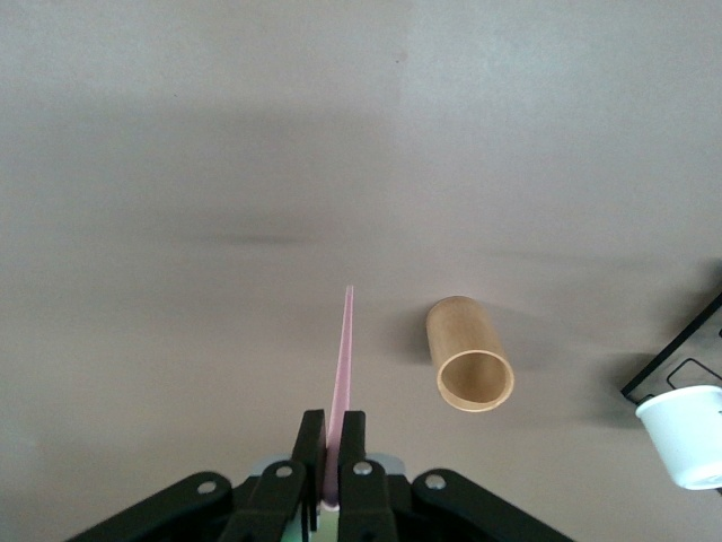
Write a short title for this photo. Gripper above a plain surface
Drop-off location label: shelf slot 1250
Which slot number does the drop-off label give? Slot 1250
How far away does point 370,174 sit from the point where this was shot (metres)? 0.506
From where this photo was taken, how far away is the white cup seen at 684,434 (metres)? 0.470
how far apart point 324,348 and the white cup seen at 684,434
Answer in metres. 0.430
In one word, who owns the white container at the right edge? Unknown
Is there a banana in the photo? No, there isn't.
